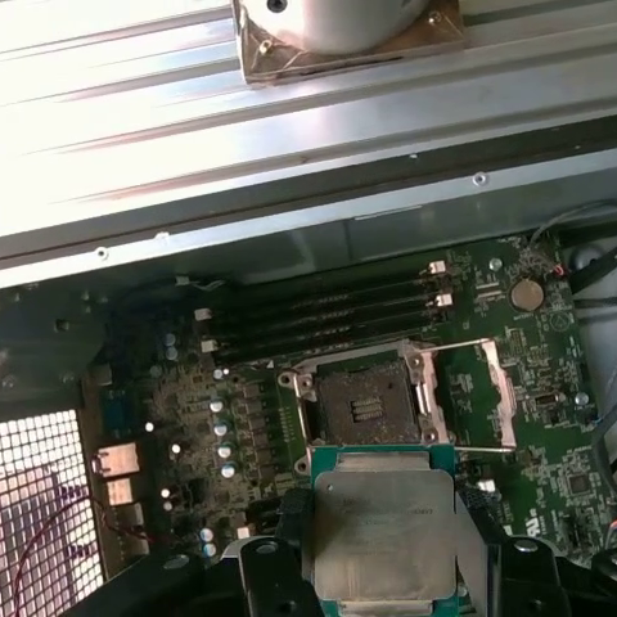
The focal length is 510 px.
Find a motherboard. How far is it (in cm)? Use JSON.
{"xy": [446, 346], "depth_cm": 32.3}
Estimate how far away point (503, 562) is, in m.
0.11
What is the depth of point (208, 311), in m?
0.31
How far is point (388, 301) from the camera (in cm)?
32.6
